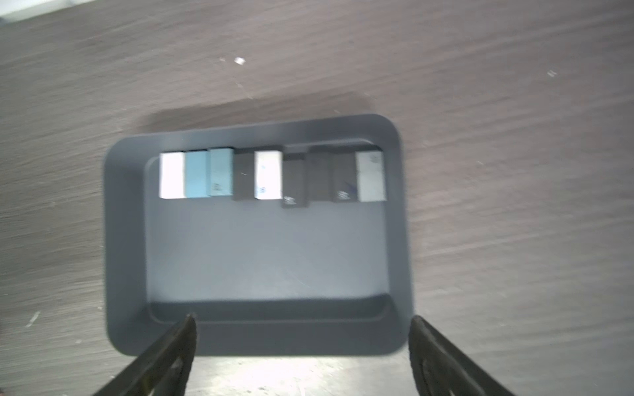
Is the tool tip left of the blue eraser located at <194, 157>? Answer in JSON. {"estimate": false}
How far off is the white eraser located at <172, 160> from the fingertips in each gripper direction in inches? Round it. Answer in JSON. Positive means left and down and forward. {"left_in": 6, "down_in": -1, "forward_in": 6}
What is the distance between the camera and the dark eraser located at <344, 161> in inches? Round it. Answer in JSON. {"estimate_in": 9}
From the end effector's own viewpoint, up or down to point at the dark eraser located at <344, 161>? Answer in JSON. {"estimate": "up"}
